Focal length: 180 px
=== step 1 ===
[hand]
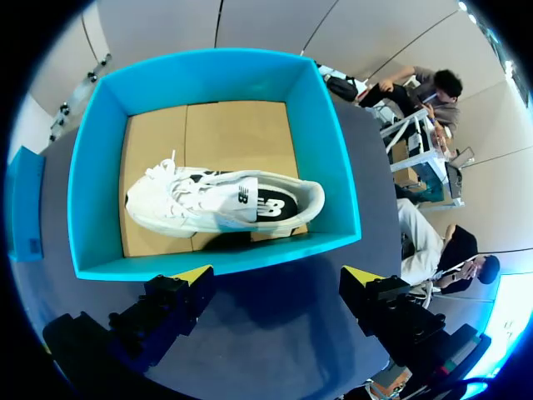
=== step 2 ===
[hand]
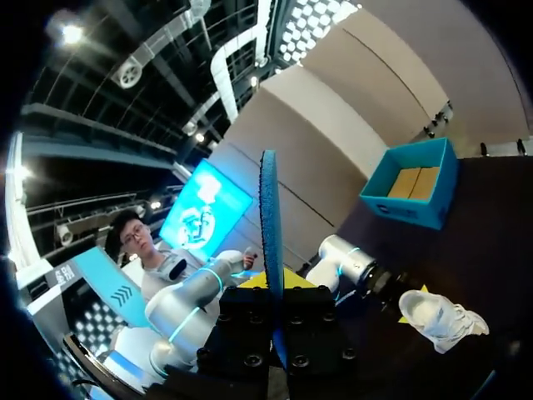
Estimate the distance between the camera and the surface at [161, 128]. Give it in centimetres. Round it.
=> 536 centimeters
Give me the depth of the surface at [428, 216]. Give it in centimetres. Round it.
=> 39 centimeters
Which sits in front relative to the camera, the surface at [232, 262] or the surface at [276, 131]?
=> the surface at [232, 262]
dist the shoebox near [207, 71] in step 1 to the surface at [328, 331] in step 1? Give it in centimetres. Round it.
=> 58 centimeters
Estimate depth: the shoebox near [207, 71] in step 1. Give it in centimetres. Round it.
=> 21 centimeters
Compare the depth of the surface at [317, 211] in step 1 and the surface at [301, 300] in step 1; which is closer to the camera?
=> the surface at [317, 211] in step 1
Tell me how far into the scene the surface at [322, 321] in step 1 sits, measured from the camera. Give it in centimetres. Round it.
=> 32 centimeters
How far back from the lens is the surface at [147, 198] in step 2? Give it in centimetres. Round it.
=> 567 centimeters
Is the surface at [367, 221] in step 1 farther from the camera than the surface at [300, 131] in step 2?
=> nope
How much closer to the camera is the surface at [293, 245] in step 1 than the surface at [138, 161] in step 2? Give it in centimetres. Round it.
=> 447 centimeters
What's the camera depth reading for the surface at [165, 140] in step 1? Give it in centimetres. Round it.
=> 26 centimeters
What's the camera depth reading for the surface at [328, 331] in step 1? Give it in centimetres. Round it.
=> 32 centimeters
